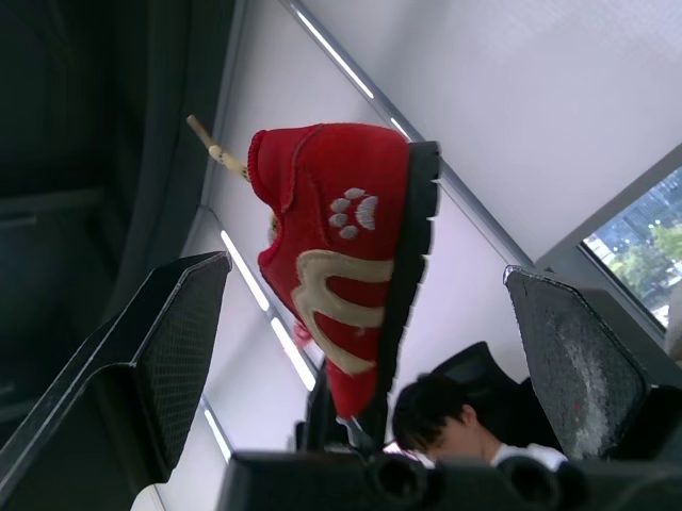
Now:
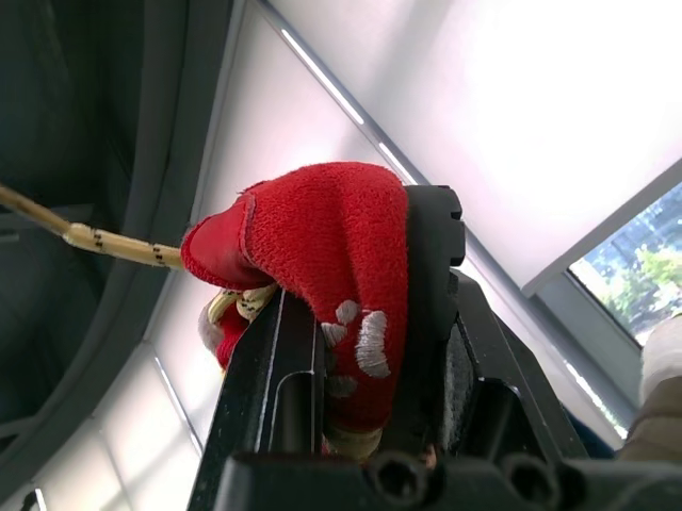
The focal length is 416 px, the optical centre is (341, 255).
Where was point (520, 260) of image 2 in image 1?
[533, 235]
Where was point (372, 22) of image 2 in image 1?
out of view
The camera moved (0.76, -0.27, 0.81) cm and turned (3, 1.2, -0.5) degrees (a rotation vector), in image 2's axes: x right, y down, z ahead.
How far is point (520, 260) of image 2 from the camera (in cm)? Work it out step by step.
Same point in image 1: (533, 235)
Lens distortion: small
Without the rotation = (533, 235) rotated by (-3, -1.2, 0.5) degrees = (522, 259)
Disparity in x = 522 − 520 = 2 px, too small to triangulate
Estimated depth ≈ 98.7 cm
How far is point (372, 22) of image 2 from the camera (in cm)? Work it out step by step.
Same point in image 1: out of view, so can't triangulate
Estimated depth ≈ 109.4 cm
